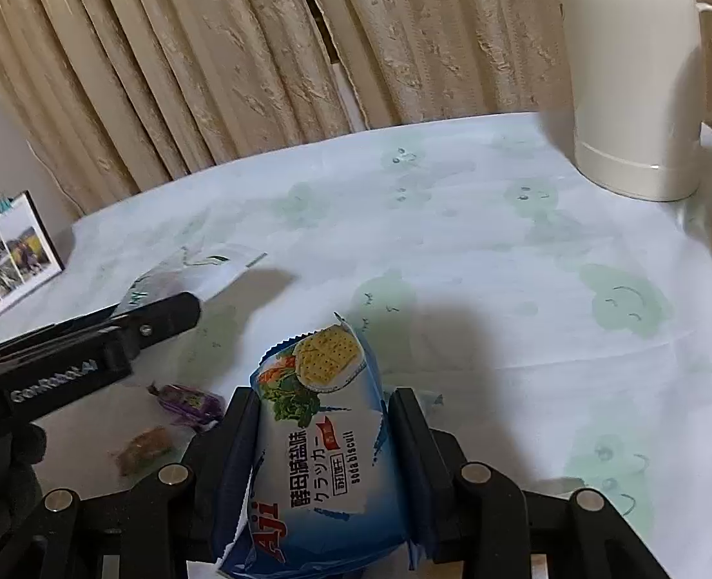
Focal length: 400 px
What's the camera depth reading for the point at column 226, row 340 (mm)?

259 millimeters.

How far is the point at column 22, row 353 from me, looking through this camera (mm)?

113 millimeters.

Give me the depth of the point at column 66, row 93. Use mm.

761 millimeters.

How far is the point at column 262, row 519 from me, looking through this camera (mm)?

83 millimeters.

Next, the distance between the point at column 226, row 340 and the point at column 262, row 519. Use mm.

189 millimeters.

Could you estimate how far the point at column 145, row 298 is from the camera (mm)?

186 millimeters.

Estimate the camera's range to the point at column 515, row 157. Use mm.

337 millimeters.

